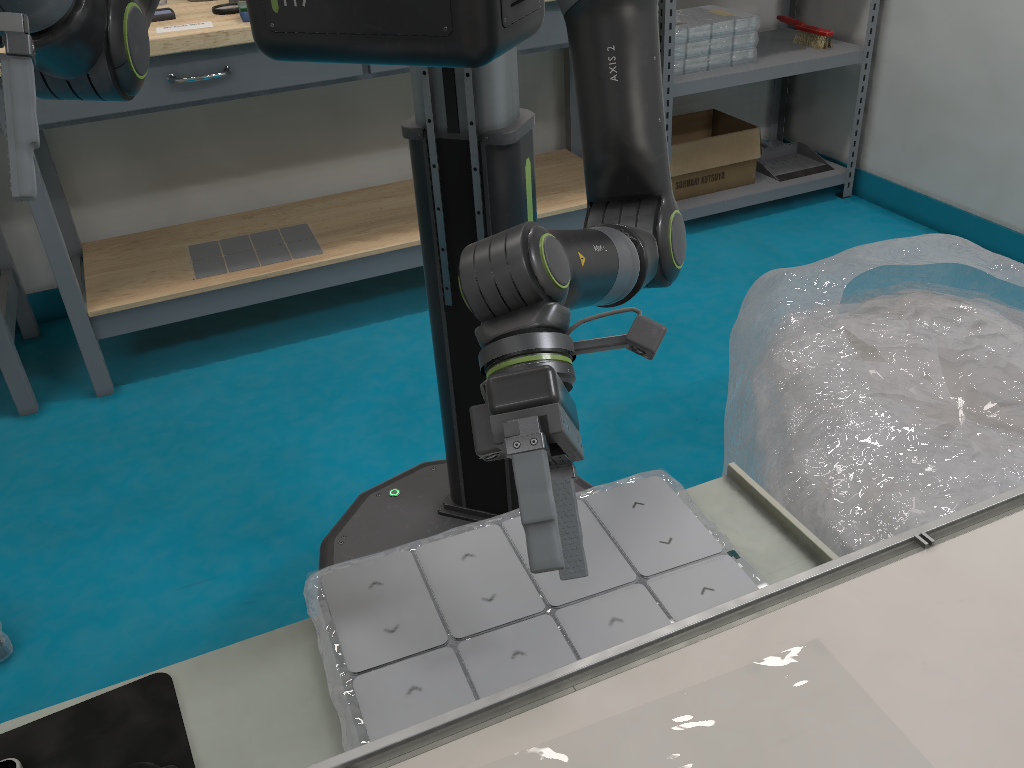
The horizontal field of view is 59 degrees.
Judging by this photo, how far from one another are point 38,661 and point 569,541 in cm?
139.5

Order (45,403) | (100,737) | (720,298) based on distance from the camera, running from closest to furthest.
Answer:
(100,737) → (45,403) → (720,298)

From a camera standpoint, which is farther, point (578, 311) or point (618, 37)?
point (578, 311)

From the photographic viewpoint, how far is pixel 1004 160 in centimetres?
274.7

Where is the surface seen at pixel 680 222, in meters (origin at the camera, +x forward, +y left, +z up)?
(0.909, -0.168, 0.161)

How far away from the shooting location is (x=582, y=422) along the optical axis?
7.256ft

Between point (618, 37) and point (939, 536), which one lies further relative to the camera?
point (618, 37)

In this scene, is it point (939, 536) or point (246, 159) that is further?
point (246, 159)

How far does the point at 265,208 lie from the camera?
288.5 cm

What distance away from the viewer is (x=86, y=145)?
2660 millimetres

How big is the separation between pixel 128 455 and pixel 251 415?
30.3cm

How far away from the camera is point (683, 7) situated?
10.574 ft

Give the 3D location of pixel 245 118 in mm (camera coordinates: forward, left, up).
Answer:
(2803, 820, 817)

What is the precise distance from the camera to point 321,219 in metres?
2.777

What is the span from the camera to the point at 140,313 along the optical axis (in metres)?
2.385

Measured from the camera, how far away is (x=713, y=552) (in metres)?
0.829

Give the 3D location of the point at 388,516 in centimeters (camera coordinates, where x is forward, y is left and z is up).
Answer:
(154.9, 21.0, -22.5)

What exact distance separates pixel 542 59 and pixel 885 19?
1.144 meters

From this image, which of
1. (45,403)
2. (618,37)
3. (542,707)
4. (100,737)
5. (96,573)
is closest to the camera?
(542,707)

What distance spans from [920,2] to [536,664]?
2876mm

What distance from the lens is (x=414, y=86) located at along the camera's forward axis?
1.172 meters

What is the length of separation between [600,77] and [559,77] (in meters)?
2.437

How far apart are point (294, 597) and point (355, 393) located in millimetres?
731
